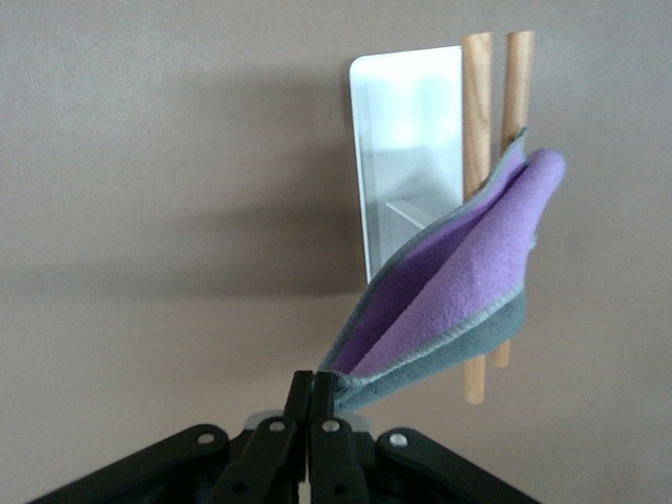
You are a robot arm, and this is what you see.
camera depth of the surface at (x=386, y=49) (inches) = 12.5
lens-to-surface at (x=221, y=410) distance (inches) = 16.0
distance from camera to the towel at (x=462, y=284) (inches) = 6.4
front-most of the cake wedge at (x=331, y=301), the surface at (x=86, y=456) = Cake wedge not found.
